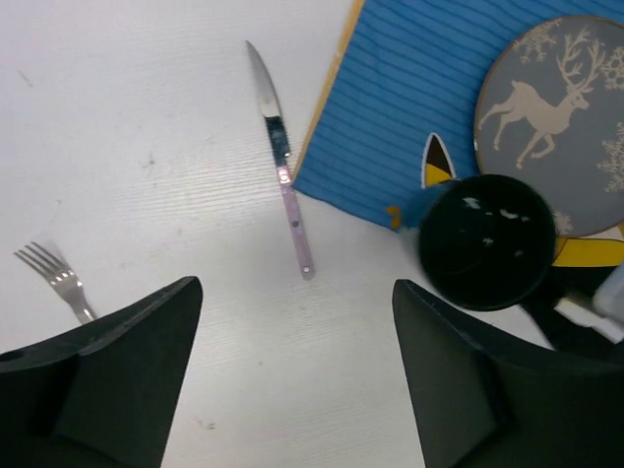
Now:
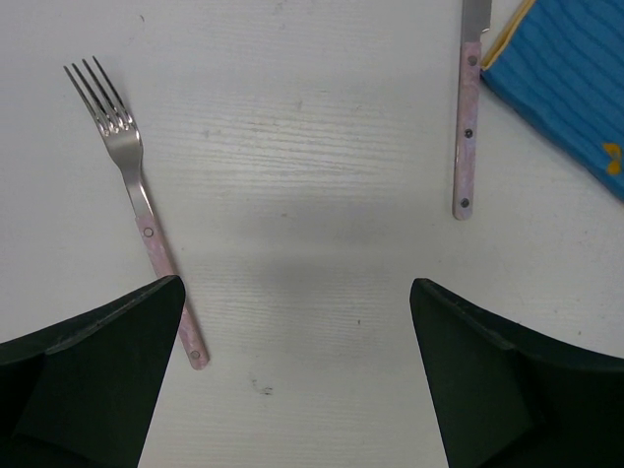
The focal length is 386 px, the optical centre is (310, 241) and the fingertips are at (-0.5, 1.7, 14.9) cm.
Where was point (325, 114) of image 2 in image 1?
[200, 233]
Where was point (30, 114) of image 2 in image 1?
out of view
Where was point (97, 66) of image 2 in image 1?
[37, 246]
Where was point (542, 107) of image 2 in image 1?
[336, 198]
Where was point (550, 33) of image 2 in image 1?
[328, 148]
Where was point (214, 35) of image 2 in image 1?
[110, 201]
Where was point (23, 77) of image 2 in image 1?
out of view
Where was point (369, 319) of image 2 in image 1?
[268, 359]
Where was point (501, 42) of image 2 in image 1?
[298, 163]
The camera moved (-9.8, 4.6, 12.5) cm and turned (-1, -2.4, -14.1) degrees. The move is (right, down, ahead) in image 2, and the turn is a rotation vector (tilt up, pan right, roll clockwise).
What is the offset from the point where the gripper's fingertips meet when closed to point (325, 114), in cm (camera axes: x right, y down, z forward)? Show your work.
Same point in image 1: (200, 233)
Lens distortion: small
Corrected for the turn = (200, 233) rotated by (1, 2.4, 14.1) degrees = (223, 202)
Disparity in x = 223 - 325 = -102 px
Pixels from centre = 223 - 310 = -87 px
Depth = (focal length * move right - pixels from centre * move ahead) / disparity = (386 * (-9.8) - (-87) * 12.5) / (-102) = (-3782.8 - (-1087.5)) / (-102) = -2695.3 / (-102) = 26.4 cm
Right of the camera = (x - centre x) * depth / focal length = (325 - 310) * 26.4 / 386 = 1.0 cm
Down from the camera = (y - centre y) * depth / focal length = (114 - 241) * 26.4 / 386 = -8.7 cm
From the fingertips = (right, down, depth) - fingertips = (1.0, -8.7, 26.4) - (-0.5, 1.7, 14.9) = (1.5, -10.4, 11.5) cm
If I closed now, would that point be between the fingertips? no
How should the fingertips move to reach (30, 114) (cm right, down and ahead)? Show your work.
Same point in image 1: out of view, so can't triangulate
Depth by eye ≈ 25.4 cm
Right of the camera ≈ -18.8 cm
Down from the camera ≈ -8.5 cm
From the fingertips = (right, down, depth) - fingertips = (-18.8, -8.5, 25.4) - (-0.5, 1.7, 14.9) = (-18.3, -10.2, 10.5) cm
If I closed now, would that point be between the fingertips? no
